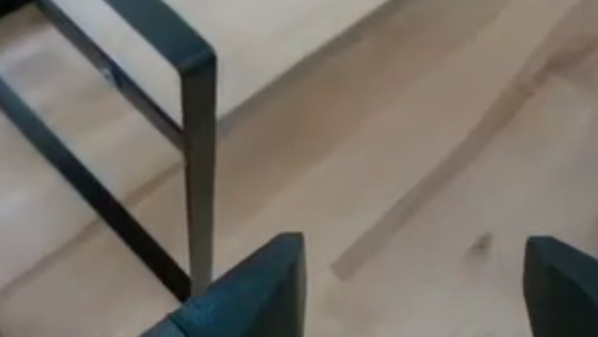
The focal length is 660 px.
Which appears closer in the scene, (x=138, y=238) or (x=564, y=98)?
(x=138, y=238)

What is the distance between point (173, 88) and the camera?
0.626 ft

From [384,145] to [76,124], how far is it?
164 millimetres

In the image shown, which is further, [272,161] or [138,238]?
[272,161]

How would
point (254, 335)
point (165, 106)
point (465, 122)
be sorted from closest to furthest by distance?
point (254, 335) → point (165, 106) → point (465, 122)

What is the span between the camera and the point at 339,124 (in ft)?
1.205

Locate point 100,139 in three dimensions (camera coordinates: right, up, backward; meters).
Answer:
(-0.101, 0.015, -0.348)

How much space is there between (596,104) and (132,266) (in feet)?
0.946

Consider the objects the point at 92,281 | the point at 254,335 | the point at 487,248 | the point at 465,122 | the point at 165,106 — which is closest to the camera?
the point at 254,335

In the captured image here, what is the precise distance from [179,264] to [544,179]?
20.5 centimetres

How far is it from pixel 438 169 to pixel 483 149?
0.104ft

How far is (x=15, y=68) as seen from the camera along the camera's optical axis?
1.194ft

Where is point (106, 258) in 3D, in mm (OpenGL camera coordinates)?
(-89, -42, -317)

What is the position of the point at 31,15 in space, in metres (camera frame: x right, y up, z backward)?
(-0.150, 0.087, -0.382)

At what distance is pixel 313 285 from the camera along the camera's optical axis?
1.053 ft

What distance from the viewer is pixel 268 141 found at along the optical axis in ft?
1.174

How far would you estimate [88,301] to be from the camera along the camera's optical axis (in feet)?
1.006

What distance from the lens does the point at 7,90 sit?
0.354 m

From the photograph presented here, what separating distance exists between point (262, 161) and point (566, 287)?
27.2 centimetres

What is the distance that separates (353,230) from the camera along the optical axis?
337mm

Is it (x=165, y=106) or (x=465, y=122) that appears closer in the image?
(x=165, y=106)

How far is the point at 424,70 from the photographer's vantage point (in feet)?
1.292

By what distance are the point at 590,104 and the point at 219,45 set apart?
0.927 feet
